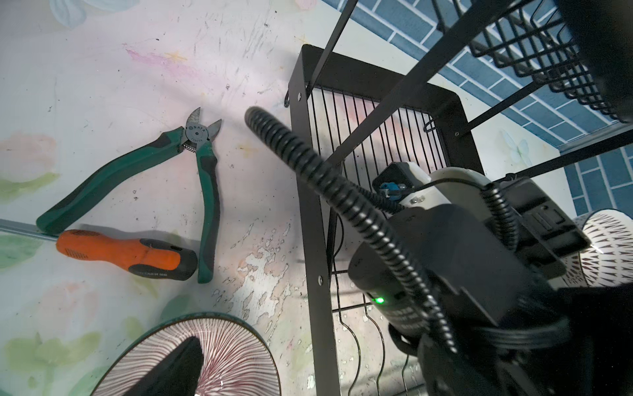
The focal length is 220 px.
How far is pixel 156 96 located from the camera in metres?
0.251

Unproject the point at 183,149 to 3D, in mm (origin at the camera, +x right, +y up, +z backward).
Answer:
(-136, 68, -242)

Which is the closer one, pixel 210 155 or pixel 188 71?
pixel 210 155

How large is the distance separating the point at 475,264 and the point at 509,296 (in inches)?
0.82

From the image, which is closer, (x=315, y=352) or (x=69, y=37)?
(x=315, y=352)

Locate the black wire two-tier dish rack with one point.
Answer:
(313, 223)

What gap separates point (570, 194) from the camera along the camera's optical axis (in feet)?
1.927

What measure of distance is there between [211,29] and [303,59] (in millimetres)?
155

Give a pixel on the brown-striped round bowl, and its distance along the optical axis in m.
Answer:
(232, 353), 0.186 m

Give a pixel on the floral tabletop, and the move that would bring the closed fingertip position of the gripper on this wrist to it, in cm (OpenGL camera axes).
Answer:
(137, 86), offset (-18.9, 18.6, -15.3)

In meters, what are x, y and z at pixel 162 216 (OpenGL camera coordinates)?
(-0.146, 0.000, -0.223)

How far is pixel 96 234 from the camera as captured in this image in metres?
0.186

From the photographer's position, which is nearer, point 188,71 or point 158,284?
point 158,284

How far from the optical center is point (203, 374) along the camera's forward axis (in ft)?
0.601

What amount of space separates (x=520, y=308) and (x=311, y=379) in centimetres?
20.3

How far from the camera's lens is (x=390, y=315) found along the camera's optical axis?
11.7 cm

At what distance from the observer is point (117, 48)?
250mm

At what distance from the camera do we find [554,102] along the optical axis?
21.62 inches

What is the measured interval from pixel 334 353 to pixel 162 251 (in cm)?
16.4

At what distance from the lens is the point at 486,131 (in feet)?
1.670
